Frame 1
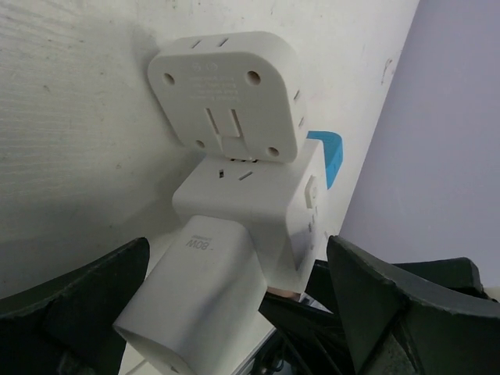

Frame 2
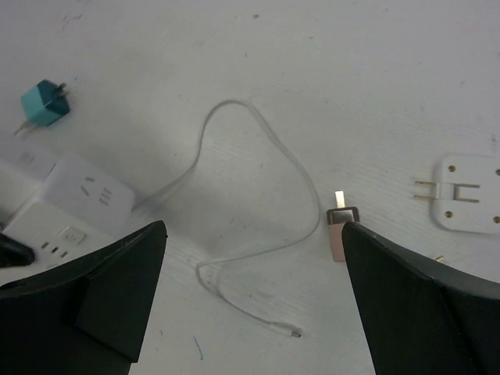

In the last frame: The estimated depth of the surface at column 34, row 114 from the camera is 374 mm.
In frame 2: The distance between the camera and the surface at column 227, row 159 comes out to 331 mm.
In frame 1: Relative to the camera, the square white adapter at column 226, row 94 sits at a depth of 116 mm.
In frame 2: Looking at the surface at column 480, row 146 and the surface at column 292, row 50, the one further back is the surface at column 292, row 50.
